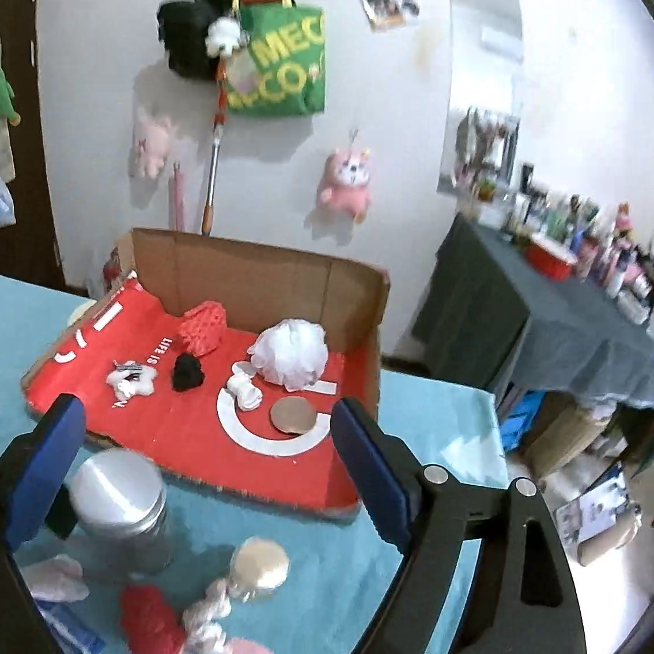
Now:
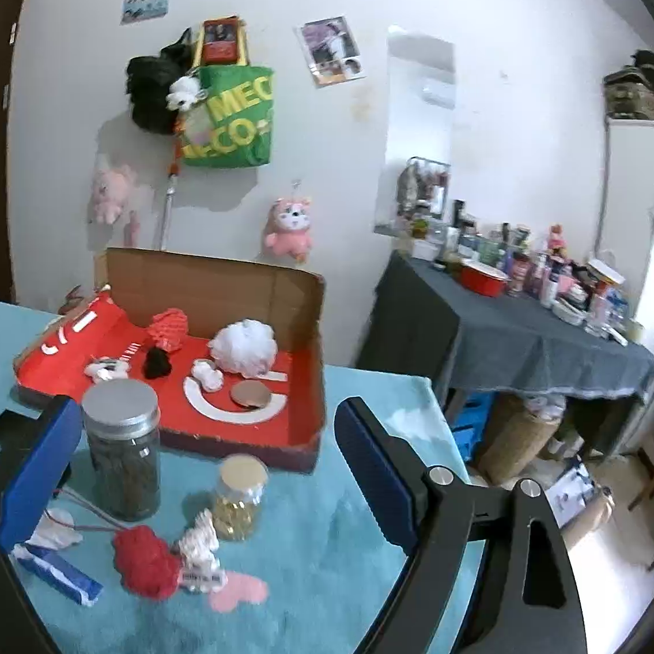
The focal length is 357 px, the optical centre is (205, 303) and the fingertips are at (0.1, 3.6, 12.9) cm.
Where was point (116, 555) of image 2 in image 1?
[122, 616]
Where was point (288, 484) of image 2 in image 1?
[320, 540]
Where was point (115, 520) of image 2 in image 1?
[125, 571]
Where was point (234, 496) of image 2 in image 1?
[245, 585]
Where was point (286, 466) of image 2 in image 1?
[321, 517]
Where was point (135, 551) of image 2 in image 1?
[141, 618]
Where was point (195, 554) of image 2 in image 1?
[200, 632]
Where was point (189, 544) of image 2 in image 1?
[196, 620]
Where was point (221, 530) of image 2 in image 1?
[235, 597]
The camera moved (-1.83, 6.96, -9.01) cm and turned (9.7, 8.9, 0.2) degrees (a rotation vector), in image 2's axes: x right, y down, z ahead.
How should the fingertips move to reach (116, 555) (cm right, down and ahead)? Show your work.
Match in image 1: (122, 616)
Lens distortion: too large to triangulate
Estimated depth ≈ 22.3 cm
Right of the camera ≈ -7.0 cm
Down from the camera ≈ 19.9 cm
From the fingertips = (right, down, depth) − fingertips = (-7.0, 19.9, 22.3) − (0.1, 3.6, 12.9) = (-7.1, 16.3, 9.4) cm
Would the fingertips close on that exact spot? no
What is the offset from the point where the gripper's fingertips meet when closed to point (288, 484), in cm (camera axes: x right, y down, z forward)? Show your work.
Match in image 1: (320, 540)
Lens distortion: too large to triangulate
Estimated depth ≈ 32.4 cm
Right of the camera ≈ 8.5 cm
Down from the camera ≈ 18.5 cm
From the fingertips = (right, down, depth) − fingertips = (8.5, 18.5, 32.4) − (0.1, 3.6, 12.9) = (8.4, 14.9, 19.5) cm
Would the fingertips close on that exact spot? no
